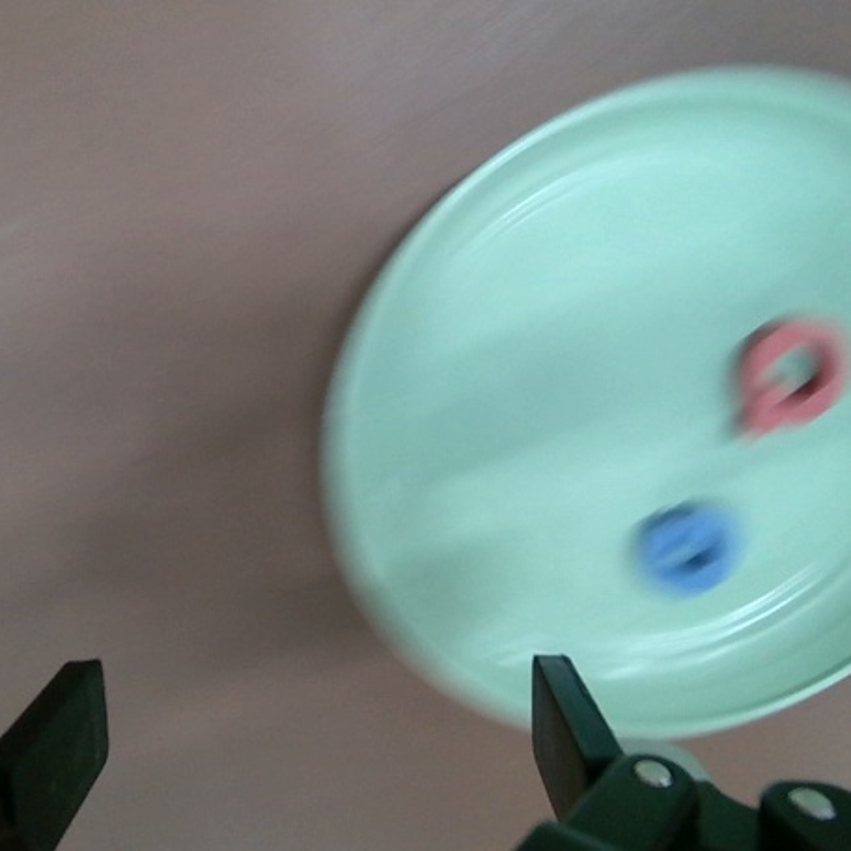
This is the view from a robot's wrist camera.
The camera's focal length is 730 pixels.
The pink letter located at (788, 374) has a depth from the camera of 21.9 cm.
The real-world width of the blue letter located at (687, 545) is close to 3.4 cm.
